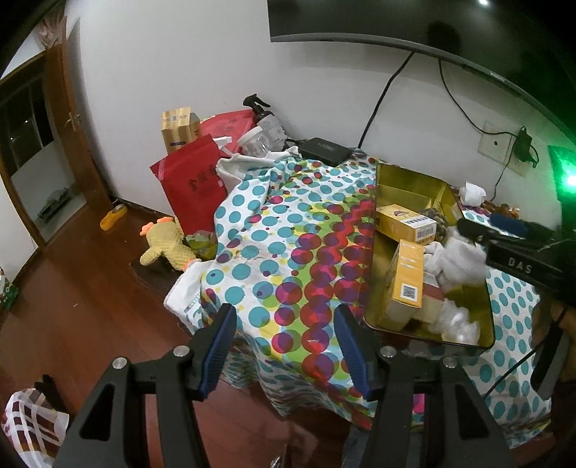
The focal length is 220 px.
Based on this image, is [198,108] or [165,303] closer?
[165,303]

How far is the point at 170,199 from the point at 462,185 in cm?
67.0

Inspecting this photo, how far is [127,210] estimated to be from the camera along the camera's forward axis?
5.063ft

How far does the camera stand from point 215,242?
17.64 inches

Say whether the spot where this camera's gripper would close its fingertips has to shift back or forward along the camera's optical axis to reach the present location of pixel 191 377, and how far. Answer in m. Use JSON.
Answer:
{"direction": "back", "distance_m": 0.068}

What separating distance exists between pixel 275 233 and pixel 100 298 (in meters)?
1.27

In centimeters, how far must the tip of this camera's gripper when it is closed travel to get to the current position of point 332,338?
10.8

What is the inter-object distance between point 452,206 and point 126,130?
1452 mm

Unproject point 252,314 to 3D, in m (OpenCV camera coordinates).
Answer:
(-0.034, 0.072, 0.232)

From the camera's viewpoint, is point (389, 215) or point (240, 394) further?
point (240, 394)

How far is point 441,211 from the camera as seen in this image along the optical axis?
1.126 feet

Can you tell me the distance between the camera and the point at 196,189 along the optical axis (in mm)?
383

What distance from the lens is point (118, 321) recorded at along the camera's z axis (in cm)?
84.8

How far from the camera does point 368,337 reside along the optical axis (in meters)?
0.08

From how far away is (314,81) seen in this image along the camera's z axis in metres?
0.43

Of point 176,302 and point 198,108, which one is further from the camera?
point 198,108

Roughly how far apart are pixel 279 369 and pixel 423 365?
20.1 cm

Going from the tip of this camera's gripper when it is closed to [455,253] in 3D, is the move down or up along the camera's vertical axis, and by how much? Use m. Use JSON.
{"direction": "up", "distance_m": 0.030}

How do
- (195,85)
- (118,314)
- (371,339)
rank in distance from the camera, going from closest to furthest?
(371,339)
(195,85)
(118,314)

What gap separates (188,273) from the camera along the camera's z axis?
1.382 ft

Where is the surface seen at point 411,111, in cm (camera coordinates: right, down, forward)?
(29.5, -31.8, 37.7)

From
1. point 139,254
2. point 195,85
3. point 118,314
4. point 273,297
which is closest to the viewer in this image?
point 273,297

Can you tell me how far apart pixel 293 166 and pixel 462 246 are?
1.258 ft

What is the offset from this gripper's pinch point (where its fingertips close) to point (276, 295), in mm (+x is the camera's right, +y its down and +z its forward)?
(-9, 18, 118)

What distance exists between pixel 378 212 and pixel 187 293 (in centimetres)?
37.4

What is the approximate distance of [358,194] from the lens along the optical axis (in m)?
0.39

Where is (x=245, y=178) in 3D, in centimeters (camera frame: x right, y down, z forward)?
(-8.3, -14.8, 45.0)
